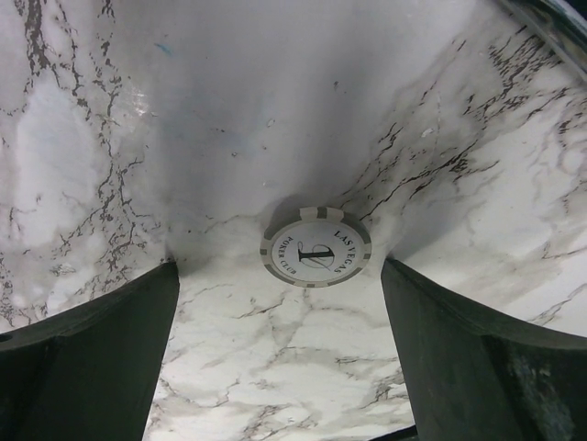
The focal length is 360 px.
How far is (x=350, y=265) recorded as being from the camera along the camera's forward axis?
14.8 cm

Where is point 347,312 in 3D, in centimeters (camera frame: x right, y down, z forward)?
(2.5, 4.4, 17.4)

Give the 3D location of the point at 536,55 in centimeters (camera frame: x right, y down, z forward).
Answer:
(6.2, -4.3, 9.1)

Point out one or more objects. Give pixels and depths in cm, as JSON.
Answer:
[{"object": "white chip", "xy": [316, 250], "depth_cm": 14.1}]

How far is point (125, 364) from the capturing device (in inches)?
3.94

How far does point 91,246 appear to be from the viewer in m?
0.141

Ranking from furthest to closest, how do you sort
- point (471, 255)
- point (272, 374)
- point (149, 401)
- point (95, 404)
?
point (272, 374) > point (471, 255) > point (149, 401) > point (95, 404)

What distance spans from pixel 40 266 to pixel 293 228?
109mm

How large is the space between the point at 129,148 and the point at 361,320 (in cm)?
13.0

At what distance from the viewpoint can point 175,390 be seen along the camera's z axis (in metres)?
0.238

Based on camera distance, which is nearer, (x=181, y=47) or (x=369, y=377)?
(x=181, y=47)

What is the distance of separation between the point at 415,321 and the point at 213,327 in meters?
0.110

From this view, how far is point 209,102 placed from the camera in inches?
3.94

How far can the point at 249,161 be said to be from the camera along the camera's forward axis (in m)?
0.114

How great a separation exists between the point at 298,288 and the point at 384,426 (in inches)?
8.01

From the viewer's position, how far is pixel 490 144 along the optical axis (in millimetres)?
109

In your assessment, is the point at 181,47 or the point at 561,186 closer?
the point at 181,47

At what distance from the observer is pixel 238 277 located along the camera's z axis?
154 mm
